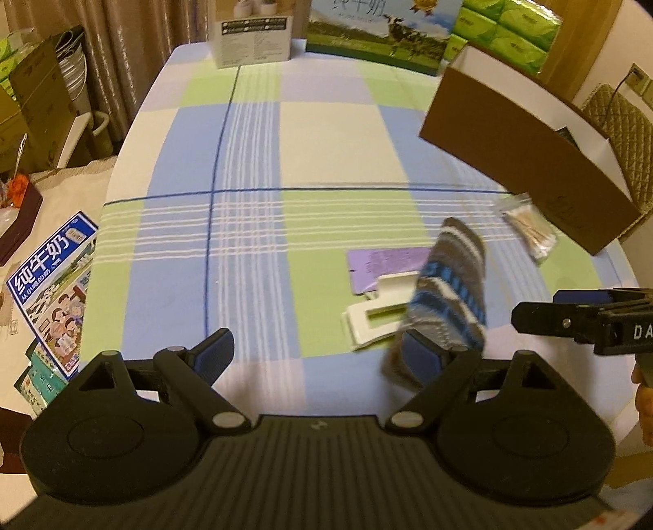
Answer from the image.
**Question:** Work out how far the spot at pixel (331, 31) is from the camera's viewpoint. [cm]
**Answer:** Looks like 45.0cm.

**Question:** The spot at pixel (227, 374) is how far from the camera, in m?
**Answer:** 0.207m from the camera.

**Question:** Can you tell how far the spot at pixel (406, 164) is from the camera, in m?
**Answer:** Approximately 0.351m.

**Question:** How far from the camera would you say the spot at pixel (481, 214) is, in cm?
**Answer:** 32.9cm or so.

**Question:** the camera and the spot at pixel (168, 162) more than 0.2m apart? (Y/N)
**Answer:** Y

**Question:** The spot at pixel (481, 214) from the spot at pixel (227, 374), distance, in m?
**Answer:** They're about 0.323m apart.

